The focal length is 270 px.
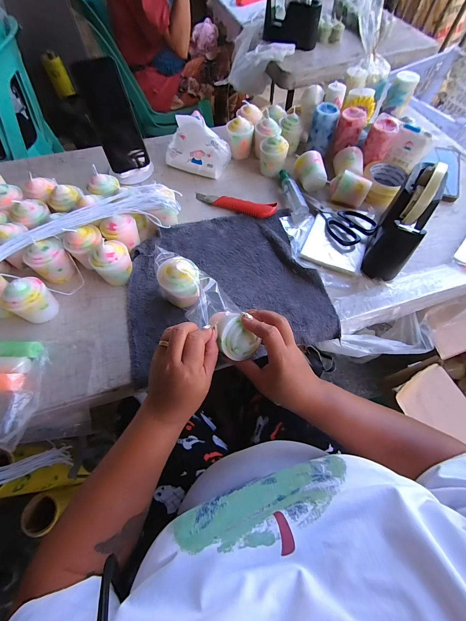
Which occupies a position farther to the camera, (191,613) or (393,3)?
(393,3)

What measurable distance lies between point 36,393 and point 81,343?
8.3cm

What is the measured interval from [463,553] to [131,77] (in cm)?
150.3

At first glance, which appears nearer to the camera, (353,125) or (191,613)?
(191,613)

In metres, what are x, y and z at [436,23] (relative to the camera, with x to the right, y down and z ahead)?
(1.191, -1.679, 1.557)

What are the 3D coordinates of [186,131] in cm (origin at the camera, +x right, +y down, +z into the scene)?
(-9.6, -37.1, 55.2)

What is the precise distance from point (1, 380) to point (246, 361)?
1.052 ft

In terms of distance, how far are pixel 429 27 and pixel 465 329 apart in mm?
2161

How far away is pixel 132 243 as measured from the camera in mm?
460

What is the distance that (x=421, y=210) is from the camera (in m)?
0.394

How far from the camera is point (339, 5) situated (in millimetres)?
1003

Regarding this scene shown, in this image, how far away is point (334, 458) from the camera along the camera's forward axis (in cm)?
26.7

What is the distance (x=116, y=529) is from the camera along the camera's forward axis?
273mm

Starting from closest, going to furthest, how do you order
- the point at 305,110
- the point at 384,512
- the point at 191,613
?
the point at 191,613, the point at 384,512, the point at 305,110

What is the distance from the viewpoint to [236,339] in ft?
1.054

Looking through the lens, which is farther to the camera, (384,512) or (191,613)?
(384,512)

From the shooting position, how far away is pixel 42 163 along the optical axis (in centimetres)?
61.3

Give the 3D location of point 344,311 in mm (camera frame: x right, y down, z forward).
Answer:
(178, 1, 425)

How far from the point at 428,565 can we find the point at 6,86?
1.476 m

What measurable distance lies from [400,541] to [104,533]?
0.870ft

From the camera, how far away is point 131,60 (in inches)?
41.49

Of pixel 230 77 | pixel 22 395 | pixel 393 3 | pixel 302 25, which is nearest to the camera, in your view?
pixel 22 395

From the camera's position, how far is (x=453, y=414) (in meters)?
0.448
